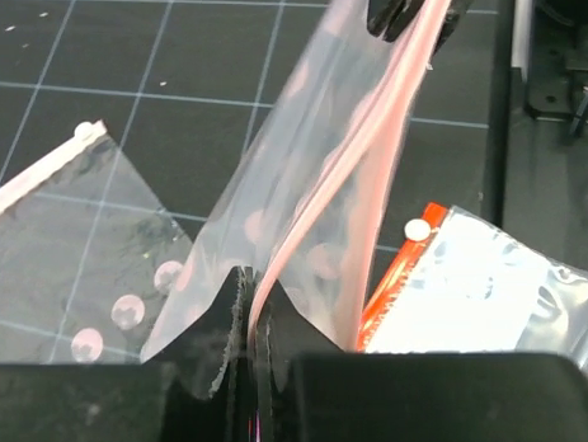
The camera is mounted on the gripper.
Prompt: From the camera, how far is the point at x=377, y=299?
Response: Looks like 33.2 centimetres.

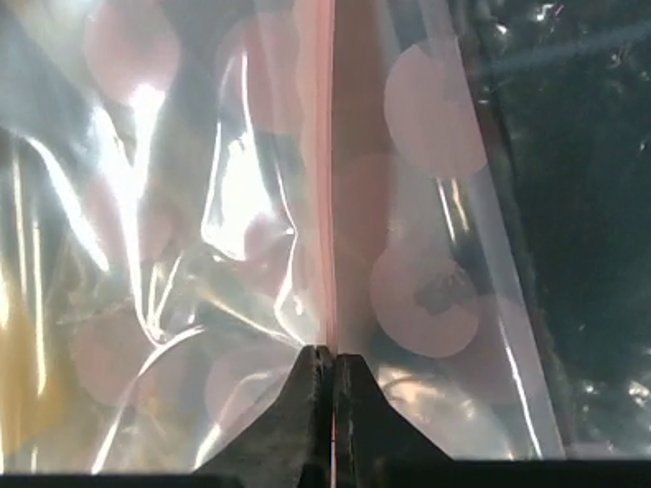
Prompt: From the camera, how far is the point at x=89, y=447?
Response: Looks like 18.4 centimetres.

